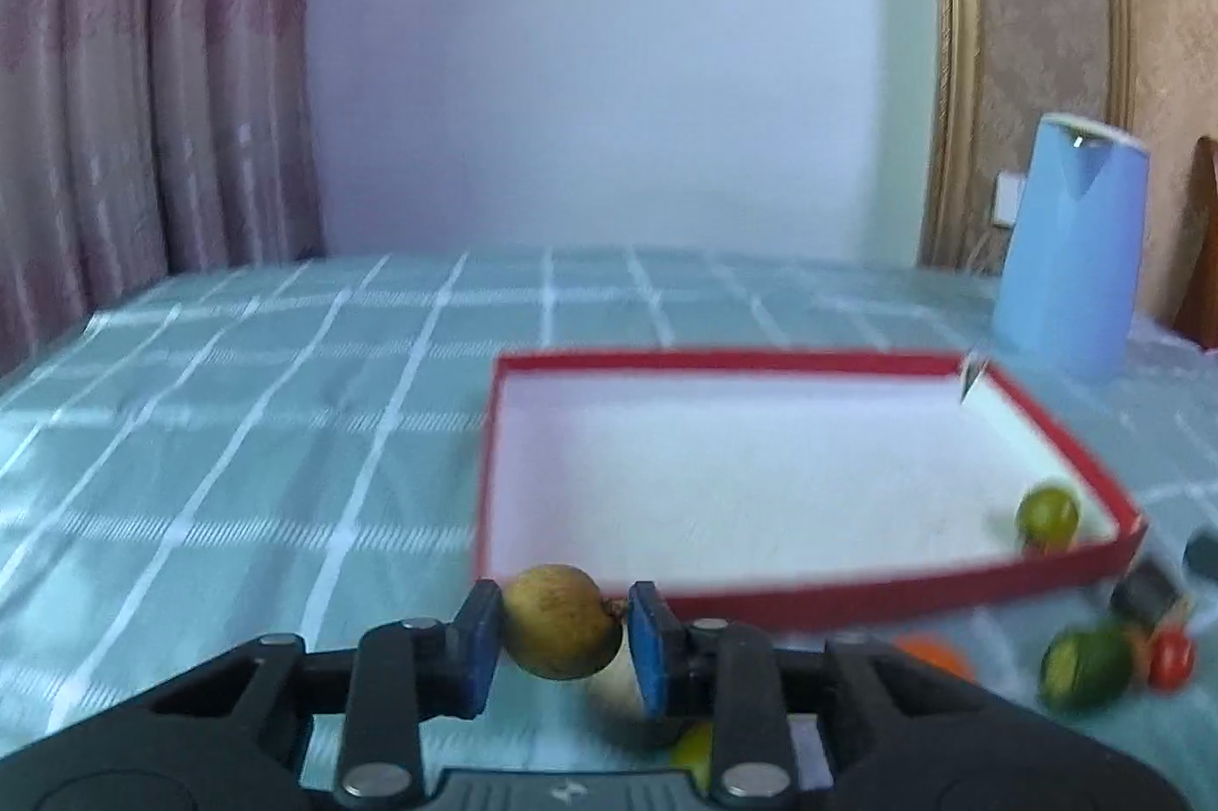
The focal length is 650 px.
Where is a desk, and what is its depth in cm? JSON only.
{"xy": [239, 445], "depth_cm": 33.2}
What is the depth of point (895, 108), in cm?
93.3
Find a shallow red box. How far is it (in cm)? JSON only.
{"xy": [794, 613], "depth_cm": 20.7}
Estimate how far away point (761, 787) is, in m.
0.059
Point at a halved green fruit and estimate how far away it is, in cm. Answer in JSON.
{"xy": [1085, 667], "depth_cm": 16.7}
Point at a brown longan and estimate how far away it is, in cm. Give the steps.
Position in the image: (561, 622)
Opposite edges: (563, 564), (563, 681)
Span in pixels = 681 - 564 = 117 px
Actual span: about 2.7 cm
Depth = focal length * actual span / span in pixels = 650 * 2.7 / 117 = 15.0 cm
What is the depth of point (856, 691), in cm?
7.8
